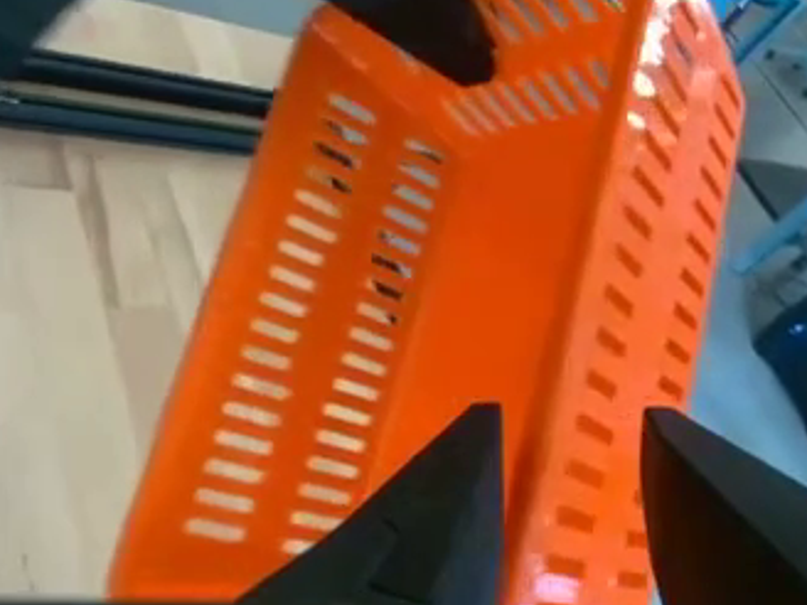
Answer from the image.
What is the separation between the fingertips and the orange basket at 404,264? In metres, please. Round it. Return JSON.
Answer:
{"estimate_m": 0.12}
